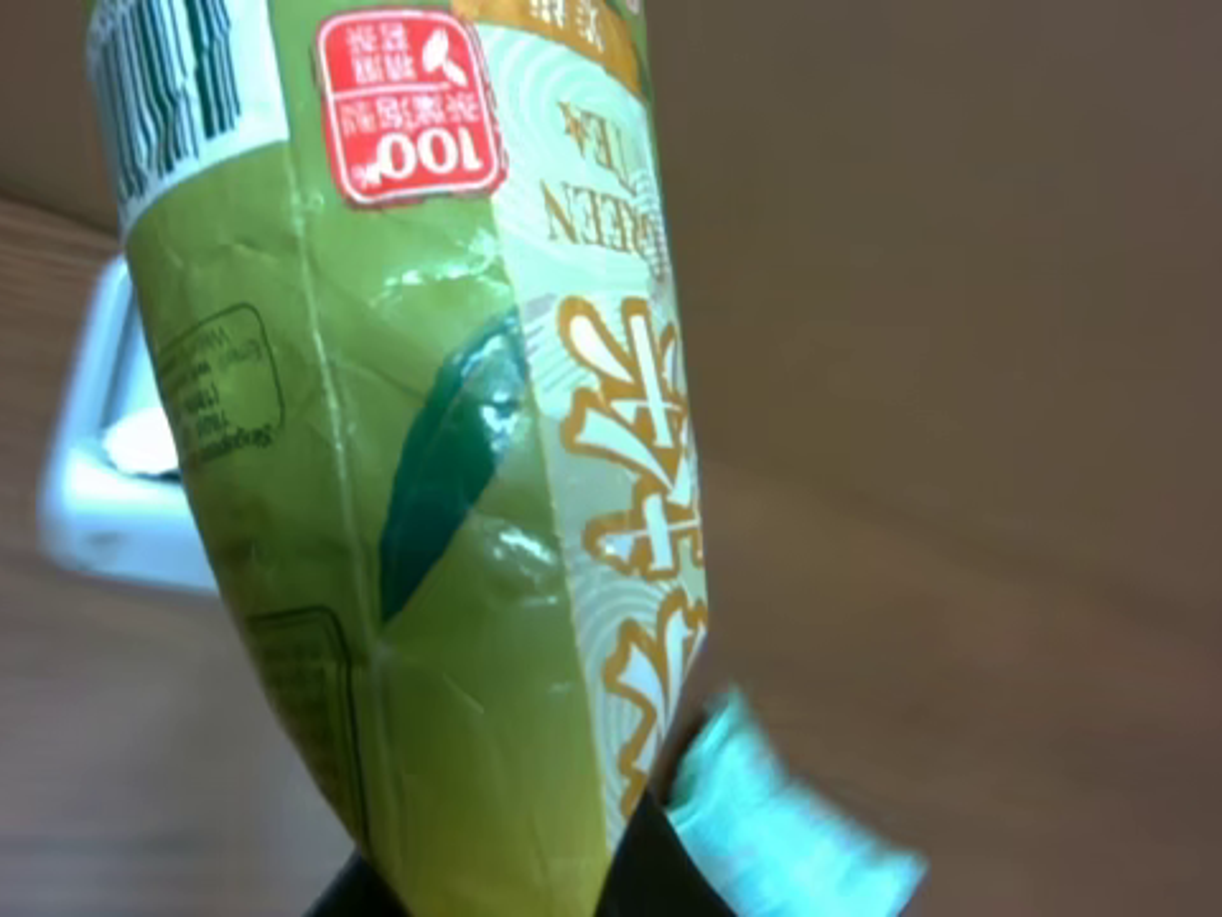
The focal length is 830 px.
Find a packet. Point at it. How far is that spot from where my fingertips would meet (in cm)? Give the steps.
Where the fingertips would meet: at (515, 757), depth ≈ 9.5 cm
Packet: at (385, 179), depth ≈ 7.0 cm
Ahead = object depth - fingertip depth = 7.0 - 9.5 = -2.5 cm
Right of the fingertips ≈ -1.1 cm
Down from the fingertips ≈ -5.8 cm
Distance = sqrt(ahead^2 + right^2 + down^2) = sqrt((-2.5)^2 + (-1.1)^2 + (-5.8)^2) = 6.4 cm
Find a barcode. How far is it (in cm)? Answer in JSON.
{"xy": [182, 52], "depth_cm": 7.2}
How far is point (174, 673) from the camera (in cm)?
34.7
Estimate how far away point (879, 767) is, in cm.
41.7
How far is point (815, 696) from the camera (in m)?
0.424
